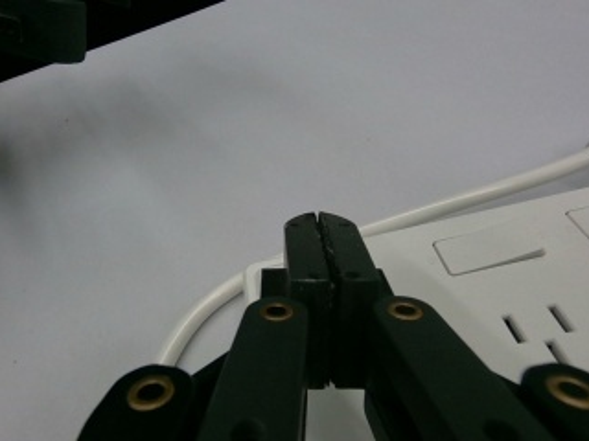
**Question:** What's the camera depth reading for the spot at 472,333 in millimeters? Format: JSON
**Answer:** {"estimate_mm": 108}

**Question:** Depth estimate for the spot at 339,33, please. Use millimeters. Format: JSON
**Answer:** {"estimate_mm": 304}

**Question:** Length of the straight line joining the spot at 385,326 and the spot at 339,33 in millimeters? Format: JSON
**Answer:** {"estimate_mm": 286}

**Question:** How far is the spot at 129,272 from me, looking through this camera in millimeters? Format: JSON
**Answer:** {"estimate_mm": 172}

